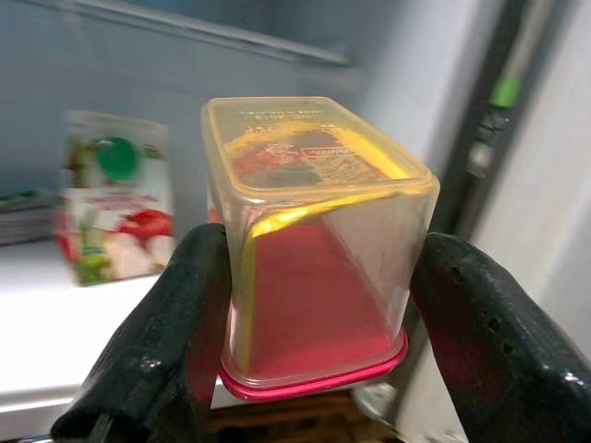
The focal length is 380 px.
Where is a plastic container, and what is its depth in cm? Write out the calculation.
Position in the image: (323, 203)
Edges: (230, 250), (423, 235)
Size in the image = sqrt((423 - 230)^2 + (250 - 235)^2) = 194 px
True size ≈ 4.6 cm
Distance from the camera = focal length * true size / size in the image = 380 * 4.6 / 194 = 9.0 cm
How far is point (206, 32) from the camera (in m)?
0.288
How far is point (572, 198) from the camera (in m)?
0.146
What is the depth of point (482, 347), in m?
0.067
